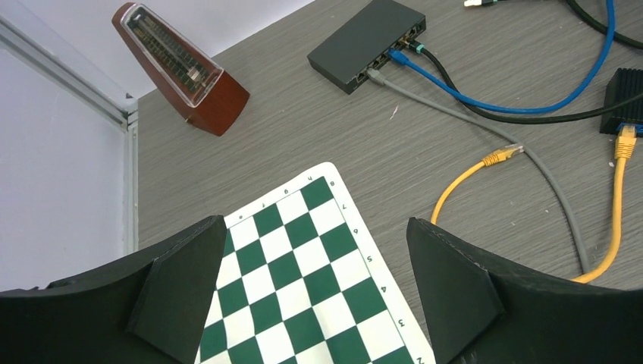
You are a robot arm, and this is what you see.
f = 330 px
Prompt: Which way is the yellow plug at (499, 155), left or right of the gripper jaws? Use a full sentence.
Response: In this image, the yellow plug at (499, 155) sits on the gripper's right.

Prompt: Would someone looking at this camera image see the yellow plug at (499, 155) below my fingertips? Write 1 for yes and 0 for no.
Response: 0.

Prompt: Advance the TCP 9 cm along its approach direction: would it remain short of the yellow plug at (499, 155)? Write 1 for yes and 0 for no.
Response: 1

